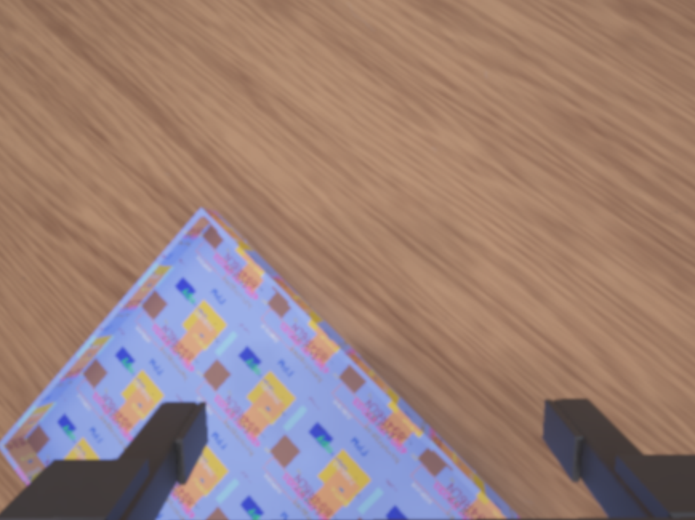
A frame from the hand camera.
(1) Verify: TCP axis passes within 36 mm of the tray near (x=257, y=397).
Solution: no
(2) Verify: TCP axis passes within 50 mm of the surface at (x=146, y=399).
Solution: no
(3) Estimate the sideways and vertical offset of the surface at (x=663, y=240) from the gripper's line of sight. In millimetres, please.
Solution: 135 right, then 46 up
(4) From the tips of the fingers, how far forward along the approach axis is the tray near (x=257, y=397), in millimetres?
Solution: 91
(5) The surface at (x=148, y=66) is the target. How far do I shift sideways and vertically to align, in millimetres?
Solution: 131 left, then 139 up
